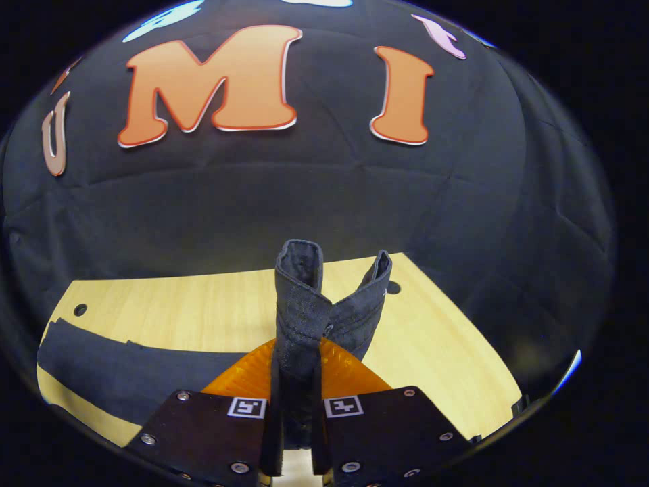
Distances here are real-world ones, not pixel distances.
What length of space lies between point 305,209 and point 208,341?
380mm

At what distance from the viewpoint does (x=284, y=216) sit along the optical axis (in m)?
0.48

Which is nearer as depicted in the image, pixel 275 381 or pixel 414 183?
pixel 275 381

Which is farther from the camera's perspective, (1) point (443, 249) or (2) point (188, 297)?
(1) point (443, 249)

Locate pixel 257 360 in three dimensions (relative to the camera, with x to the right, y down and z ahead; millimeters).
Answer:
(-35, 74, 100)

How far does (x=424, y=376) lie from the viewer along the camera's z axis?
30.3 cm

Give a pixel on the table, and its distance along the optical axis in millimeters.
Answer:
(182,304), 401 millimeters

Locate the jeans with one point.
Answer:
(303, 318)

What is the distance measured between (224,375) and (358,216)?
50.8 cm

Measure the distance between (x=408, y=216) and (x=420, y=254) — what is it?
8.75 inches

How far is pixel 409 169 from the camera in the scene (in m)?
0.49

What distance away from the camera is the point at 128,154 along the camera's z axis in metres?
0.26

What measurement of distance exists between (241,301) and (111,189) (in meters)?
0.43

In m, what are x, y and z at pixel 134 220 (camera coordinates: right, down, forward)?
(-0.424, -0.066, 0.351)

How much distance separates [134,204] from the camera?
33.0 centimetres

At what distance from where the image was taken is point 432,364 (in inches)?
12.93

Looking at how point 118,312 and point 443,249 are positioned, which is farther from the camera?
point 443,249

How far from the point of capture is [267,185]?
0.42 m

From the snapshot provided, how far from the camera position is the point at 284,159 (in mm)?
391
